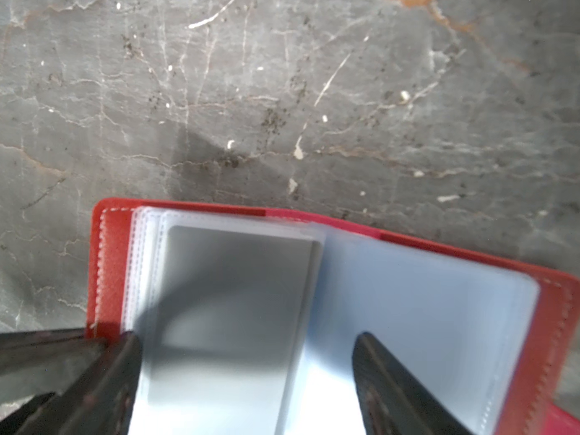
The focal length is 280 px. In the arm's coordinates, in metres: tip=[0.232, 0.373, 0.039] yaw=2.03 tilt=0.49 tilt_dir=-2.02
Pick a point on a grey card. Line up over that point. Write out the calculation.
Grey card: pixel (238, 280)
Where the gripper would land: (249, 340)
Offset right in the picture ≈ -0.003 m
Offset up in the picture ≈ 0.021 m
Picture right, in the arm's axes = (cos(yaw), sin(yaw)) = (cos(2.03), sin(2.03)) = (-0.443, 0.896)
Picture up, in the arm's axes = (-sin(yaw), cos(yaw)) = (-0.896, -0.443)
Move = offset right × picture right + offset up × picture up = -0.003 × (-0.443, 0.896) + 0.021 × (-0.896, -0.443) = (-0.017, -0.012) m
New position = tip + move = (0.232, 0.373) + (-0.017, -0.012) = (0.215, 0.361) m
Length of the move = √((-0.017)² + (-0.012)²) = 0.021 m
Lined up to begin with (within 0.02 m)? 0.021 ≥ 0.02, so no
